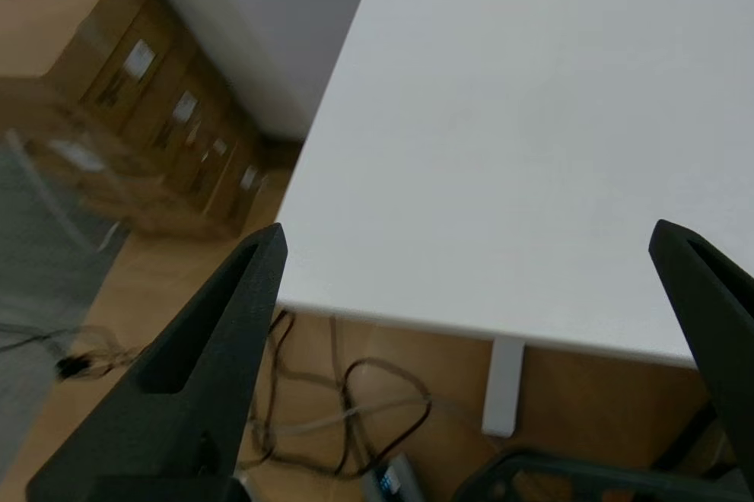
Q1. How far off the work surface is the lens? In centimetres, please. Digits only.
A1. 31.6

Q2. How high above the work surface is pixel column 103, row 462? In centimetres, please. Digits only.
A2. 25.7

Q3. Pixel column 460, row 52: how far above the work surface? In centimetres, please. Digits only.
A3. 0.0

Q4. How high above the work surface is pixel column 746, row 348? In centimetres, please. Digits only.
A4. 22.2

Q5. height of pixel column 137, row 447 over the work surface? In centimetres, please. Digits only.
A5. 25.5

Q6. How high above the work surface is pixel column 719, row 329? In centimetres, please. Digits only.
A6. 21.5

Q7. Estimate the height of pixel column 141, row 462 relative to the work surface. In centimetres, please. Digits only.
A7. 25.6

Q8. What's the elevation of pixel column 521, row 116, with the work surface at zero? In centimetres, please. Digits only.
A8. 0.0

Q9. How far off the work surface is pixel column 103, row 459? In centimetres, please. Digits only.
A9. 25.7

